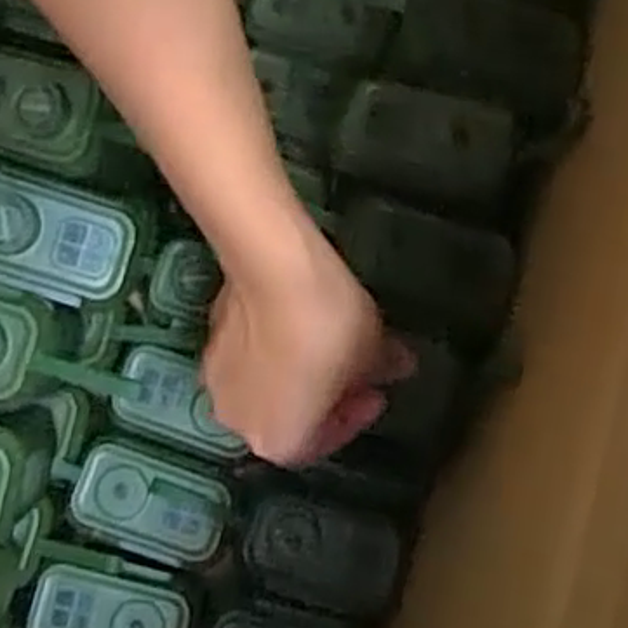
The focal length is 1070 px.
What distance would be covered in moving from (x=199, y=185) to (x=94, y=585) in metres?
0.284

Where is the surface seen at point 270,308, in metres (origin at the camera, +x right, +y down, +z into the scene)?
(-0.016, -0.002, 0.386)

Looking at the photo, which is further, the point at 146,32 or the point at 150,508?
the point at 150,508

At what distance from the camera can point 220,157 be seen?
0.341 meters

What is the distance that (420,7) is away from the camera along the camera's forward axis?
20.68 inches

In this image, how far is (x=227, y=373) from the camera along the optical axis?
1.389 feet

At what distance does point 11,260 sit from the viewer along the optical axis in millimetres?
489

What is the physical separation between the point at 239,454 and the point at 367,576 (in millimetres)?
92

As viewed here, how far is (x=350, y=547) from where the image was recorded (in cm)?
55.8

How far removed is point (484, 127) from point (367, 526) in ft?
0.691

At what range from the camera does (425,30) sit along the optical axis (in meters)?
0.525

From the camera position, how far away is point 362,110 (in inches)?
20.12

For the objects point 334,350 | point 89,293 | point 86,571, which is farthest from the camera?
point 86,571

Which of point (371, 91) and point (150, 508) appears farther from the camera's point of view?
point (150, 508)

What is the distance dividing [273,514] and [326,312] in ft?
0.703

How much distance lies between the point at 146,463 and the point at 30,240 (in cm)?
14.5

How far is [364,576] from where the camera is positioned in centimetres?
55.3

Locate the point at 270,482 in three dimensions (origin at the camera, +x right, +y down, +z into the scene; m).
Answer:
(-0.023, 0.089, 0.575)

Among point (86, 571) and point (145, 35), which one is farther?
point (86, 571)

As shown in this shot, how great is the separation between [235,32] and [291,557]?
31.5 cm

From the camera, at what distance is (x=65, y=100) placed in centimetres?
49.2

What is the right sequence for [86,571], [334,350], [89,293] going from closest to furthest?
[334,350], [89,293], [86,571]

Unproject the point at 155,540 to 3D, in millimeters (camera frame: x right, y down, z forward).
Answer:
(-83, 119, 570)
